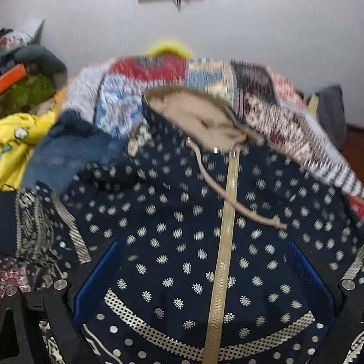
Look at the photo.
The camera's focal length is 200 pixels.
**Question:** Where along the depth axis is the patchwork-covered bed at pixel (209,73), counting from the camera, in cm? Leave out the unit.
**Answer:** 56.3

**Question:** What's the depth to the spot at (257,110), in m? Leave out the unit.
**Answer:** 0.448

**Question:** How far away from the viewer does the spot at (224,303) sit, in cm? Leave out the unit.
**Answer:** 17.8

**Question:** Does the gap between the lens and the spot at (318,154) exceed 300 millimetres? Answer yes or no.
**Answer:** Yes

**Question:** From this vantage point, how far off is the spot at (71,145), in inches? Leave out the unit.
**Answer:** 17.5

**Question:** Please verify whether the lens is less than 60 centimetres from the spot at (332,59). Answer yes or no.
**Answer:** No

